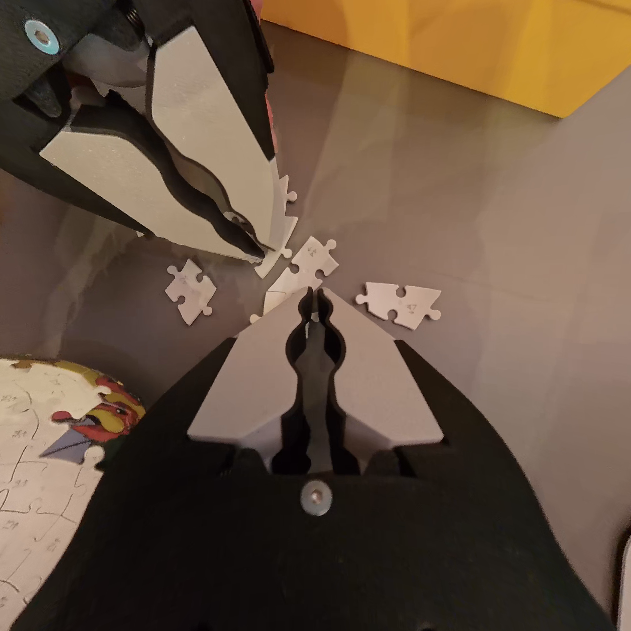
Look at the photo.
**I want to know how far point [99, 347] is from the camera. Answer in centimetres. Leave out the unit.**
17.1

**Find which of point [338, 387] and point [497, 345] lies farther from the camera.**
point [497, 345]

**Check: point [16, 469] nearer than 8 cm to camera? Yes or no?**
No.

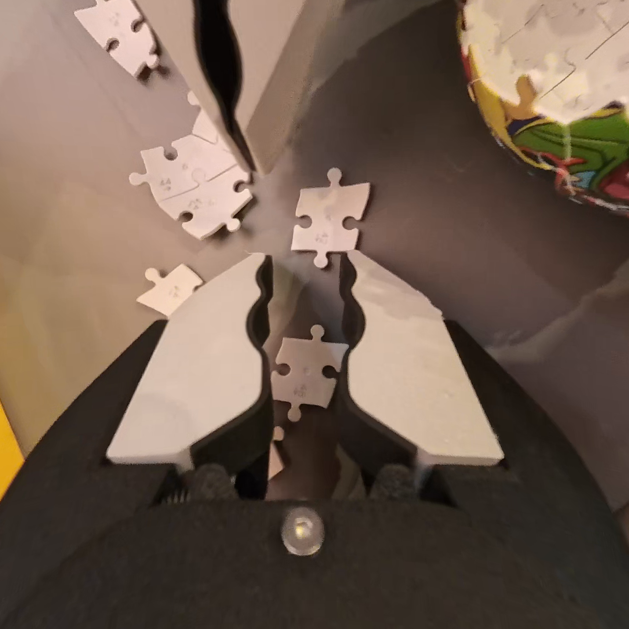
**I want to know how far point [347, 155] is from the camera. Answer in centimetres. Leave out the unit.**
14.0

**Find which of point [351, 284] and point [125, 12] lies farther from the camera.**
point [125, 12]

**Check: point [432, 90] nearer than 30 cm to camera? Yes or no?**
Yes.

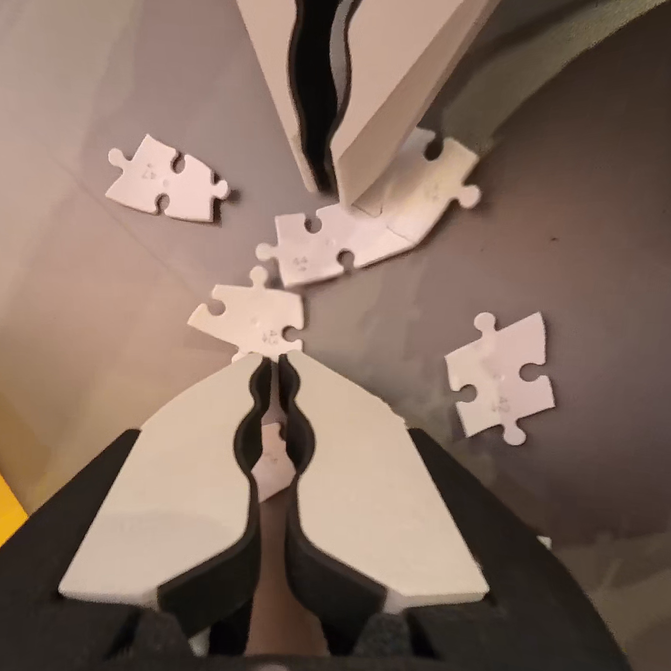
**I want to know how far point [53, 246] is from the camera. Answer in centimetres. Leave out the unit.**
15.5

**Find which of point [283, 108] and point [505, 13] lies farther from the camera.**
point [505, 13]

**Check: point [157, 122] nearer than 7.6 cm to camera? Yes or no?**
No.

